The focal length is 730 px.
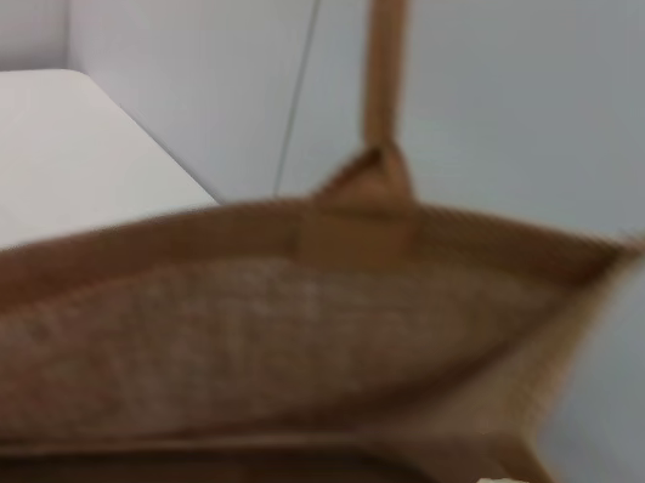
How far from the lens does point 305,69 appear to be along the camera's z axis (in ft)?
1.910

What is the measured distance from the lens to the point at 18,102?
0.781 meters

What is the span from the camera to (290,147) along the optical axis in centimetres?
61.7

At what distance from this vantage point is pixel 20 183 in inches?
25.89

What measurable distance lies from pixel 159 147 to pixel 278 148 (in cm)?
19.6

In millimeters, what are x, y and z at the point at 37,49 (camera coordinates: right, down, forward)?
(-330, -224, 877)

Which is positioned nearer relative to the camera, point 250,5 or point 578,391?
point 578,391

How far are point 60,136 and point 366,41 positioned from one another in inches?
14.47

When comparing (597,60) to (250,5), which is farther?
(250,5)

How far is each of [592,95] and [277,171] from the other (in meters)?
0.308

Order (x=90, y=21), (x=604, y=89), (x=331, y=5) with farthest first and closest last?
(x=90, y=21) → (x=331, y=5) → (x=604, y=89)

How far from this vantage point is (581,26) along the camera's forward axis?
391 mm

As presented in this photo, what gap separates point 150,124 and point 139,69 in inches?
2.27

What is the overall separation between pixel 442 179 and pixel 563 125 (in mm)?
100

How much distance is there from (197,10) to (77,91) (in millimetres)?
225

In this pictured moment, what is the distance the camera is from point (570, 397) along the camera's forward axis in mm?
436

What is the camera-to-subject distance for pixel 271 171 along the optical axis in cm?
64.6

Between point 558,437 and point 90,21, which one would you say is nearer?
point 558,437

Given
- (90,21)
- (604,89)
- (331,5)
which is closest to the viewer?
(604,89)

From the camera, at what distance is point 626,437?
409 mm

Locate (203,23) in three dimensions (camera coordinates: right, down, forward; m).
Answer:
(-0.108, -0.198, 0.677)

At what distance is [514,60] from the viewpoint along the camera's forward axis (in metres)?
0.428

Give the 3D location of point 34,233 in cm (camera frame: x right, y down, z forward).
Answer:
(-23.1, -0.6, 60.7)
